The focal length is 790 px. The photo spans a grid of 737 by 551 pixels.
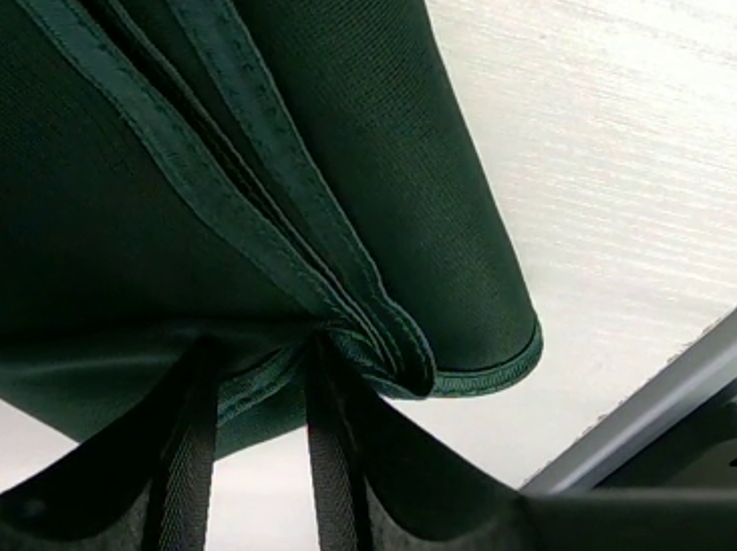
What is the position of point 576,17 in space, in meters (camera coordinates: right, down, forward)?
(0.028, -0.036, 0.111)

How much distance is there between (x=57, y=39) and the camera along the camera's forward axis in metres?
0.09

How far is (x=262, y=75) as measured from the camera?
0.324 feet

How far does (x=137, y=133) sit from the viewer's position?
101 millimetres

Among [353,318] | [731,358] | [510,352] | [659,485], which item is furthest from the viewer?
[659,485]

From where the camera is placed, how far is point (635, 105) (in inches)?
4.99

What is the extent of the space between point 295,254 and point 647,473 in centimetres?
14.3

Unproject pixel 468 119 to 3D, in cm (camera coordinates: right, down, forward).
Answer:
(1.5, -2.4, 12.2)

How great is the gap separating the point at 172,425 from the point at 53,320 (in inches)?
1.54

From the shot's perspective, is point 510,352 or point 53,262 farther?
point 510,352

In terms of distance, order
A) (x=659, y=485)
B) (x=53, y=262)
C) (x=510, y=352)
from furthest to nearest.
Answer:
1. (x=659, y=485)
2. (x=510, y=352)
3. (x=53, y=262)

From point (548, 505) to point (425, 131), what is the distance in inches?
3.29

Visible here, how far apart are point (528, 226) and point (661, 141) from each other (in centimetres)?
2.5

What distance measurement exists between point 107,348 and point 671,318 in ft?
0.39

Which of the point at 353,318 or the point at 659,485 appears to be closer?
the point at 353,318

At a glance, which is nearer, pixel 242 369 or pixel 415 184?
pixel 415 184

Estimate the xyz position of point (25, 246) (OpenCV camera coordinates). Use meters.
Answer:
(-0.050, -0.004, 0.110)

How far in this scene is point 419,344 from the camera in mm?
146

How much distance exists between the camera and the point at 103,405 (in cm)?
13.7

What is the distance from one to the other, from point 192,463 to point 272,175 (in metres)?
0.04

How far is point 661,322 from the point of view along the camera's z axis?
177 mm

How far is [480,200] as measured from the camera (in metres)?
0.13

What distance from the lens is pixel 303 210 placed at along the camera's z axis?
0.386 ft
